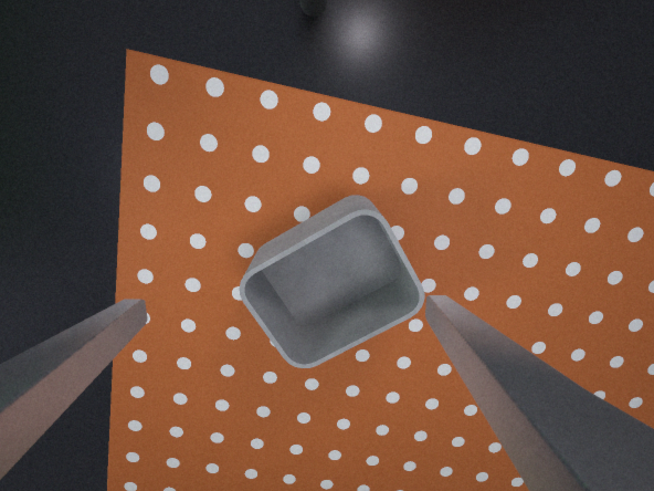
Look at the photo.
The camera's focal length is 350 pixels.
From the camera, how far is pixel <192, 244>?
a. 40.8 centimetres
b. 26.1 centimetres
a
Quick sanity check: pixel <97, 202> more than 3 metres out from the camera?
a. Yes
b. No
b
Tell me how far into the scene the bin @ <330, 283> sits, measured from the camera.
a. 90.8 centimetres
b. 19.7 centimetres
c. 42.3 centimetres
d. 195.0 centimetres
c
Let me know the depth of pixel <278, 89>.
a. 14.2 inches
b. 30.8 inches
a
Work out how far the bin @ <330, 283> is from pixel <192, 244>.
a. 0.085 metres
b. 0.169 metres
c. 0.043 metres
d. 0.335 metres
b
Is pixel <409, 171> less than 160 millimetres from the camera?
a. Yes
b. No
b
